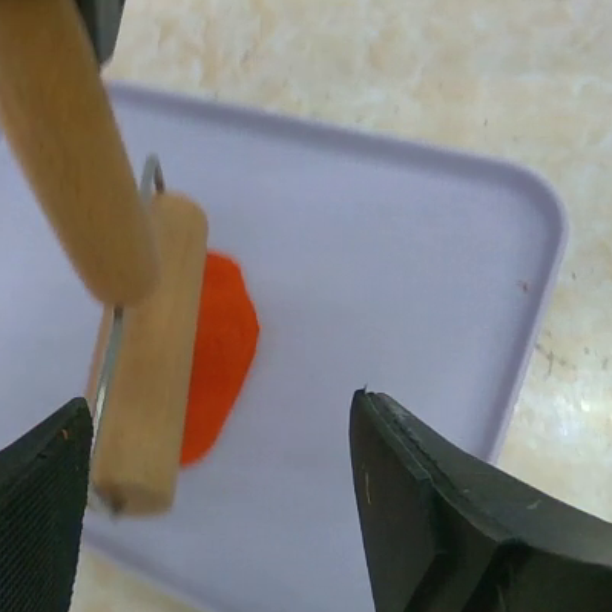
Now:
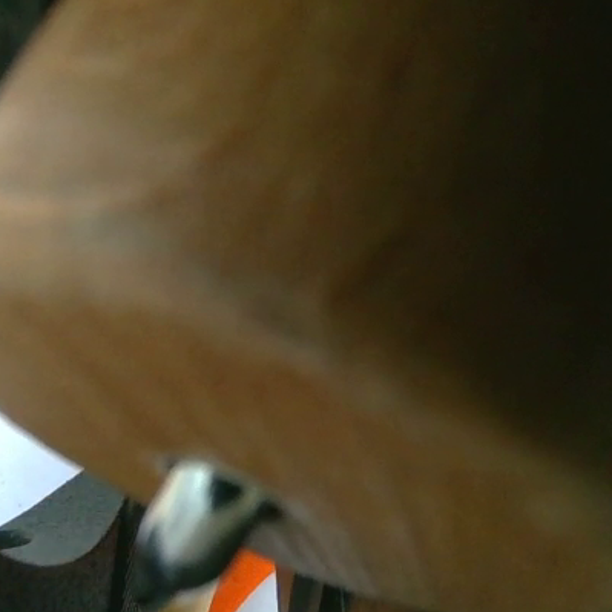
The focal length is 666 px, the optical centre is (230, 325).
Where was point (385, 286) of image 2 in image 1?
moved
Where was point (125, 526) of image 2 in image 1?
on the gripper
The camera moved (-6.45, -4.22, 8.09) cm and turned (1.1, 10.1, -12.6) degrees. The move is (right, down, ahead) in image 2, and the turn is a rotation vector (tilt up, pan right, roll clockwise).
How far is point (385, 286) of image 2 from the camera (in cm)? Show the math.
Match in image 1: it moved, so can't triangulate
Estimated depth ≈ 3.8 cm
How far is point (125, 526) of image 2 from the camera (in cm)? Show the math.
Match in image 1: it moves with the camera, so can't triangulate
Estimated depth ≈ 8.2 cm
